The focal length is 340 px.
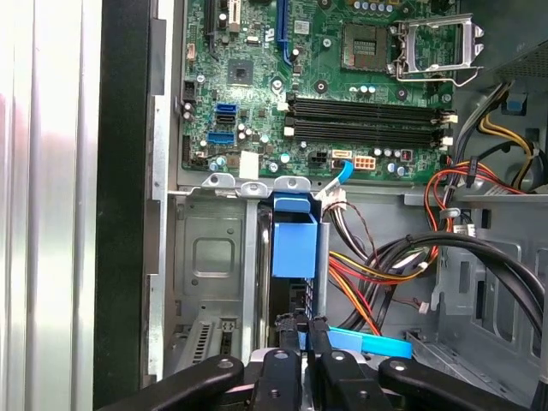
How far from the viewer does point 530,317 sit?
0.203 meters

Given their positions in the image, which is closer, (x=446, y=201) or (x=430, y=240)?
(x=430, y=240)

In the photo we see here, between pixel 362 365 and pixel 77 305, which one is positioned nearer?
pixel 362 365

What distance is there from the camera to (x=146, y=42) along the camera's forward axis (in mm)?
138

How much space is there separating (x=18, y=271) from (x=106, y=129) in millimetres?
246

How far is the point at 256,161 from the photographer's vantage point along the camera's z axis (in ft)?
0.824

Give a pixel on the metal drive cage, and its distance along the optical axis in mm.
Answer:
[205, 256], 315 mm

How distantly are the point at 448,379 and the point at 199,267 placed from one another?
0.804 ft

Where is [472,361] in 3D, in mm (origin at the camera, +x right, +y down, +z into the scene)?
(165, 127, 279)

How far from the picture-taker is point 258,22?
298 mm

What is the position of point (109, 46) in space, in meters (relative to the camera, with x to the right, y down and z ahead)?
(-0.067, -0.066, 0.136)

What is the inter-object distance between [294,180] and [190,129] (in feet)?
0.547

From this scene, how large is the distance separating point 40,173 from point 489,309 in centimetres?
43.5

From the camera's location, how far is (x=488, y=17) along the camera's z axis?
0.283 m

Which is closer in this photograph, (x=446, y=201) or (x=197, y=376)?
(x=197, y=376)

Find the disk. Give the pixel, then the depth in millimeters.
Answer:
[295, 240], 163 millimeters

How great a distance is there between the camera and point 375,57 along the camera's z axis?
0.308 meters

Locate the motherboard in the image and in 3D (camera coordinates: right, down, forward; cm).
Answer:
(342, 77), at (6.3, -12.0, 30.7)

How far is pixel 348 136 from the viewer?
30.2 centimetres

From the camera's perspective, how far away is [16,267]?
301 millimetres

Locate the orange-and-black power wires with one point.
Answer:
(394,277)
